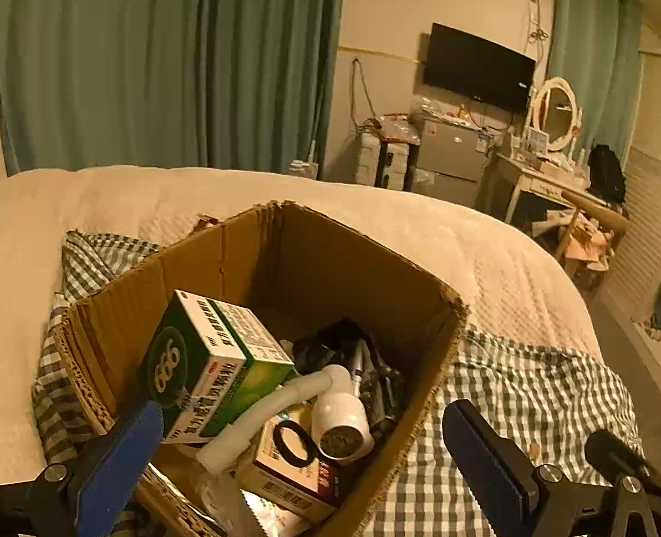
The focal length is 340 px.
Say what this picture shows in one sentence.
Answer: An open cardboard box of assorted items sits on a bed in a bedroom, with dark gripper fingers at the lower edge of the view.
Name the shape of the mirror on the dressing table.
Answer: Oval
Does the gap between the lens and the open cardboard box at (182, 279) exceed 40 cm? (yes/no)
Answer: no
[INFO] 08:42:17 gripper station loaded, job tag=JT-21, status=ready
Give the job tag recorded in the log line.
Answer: JT-21
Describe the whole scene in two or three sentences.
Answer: An open cardboard box holding a green and white carton, a white pipe-like fitting and other small items rests on a checked cloth on a cream bed. Behind the bed are teal curtains, a wall-mounted TV, a small fridge and a dressing table with a mirror. Parts of a gripper with blue pads show along the bottom of the picture.
